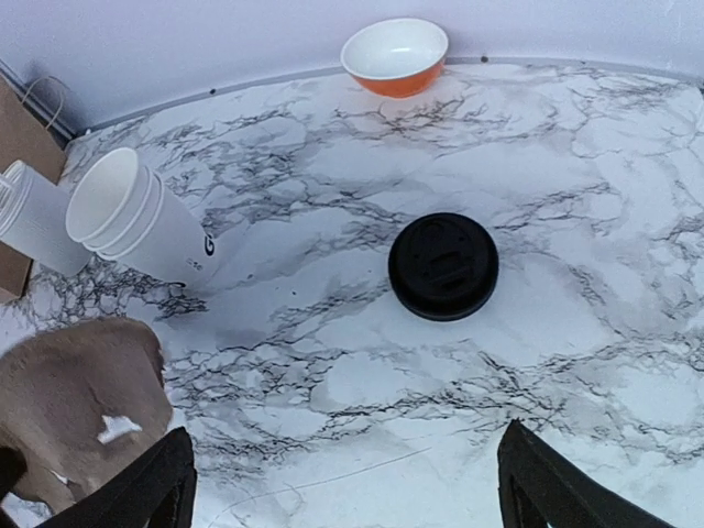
Of the orange-and-white bowl at 395,55 and the black lid, the object with the smaller distance to the gripper's fingertips is the black lid.
In image terms, the vertical direction the black lid must move to reach the carrier is down.
The correct sideways move for the gripper to line up with the carrier is to the left.
the depth move for the orange-and-white bowl at 395,55 to reach the carrier, relative to the camera, is closer
